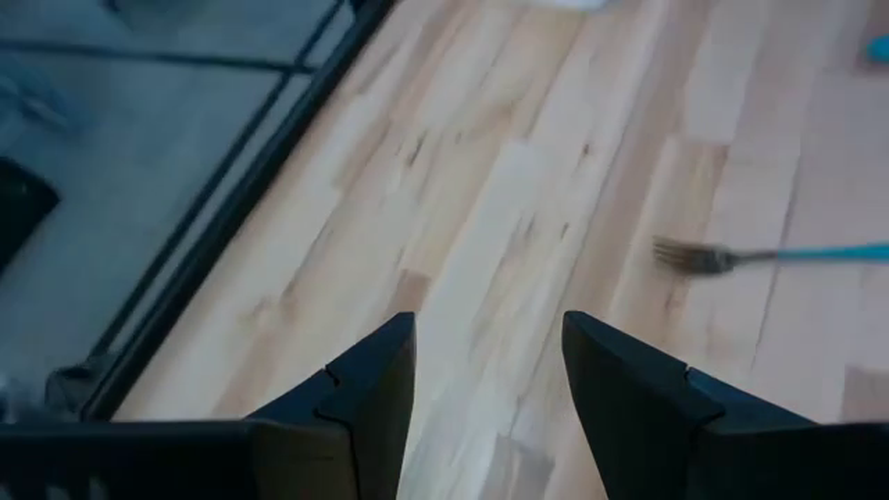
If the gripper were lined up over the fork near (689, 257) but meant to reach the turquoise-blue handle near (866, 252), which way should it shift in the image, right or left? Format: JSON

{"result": "right"}

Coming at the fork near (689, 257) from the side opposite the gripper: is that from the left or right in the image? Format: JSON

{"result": "right"}

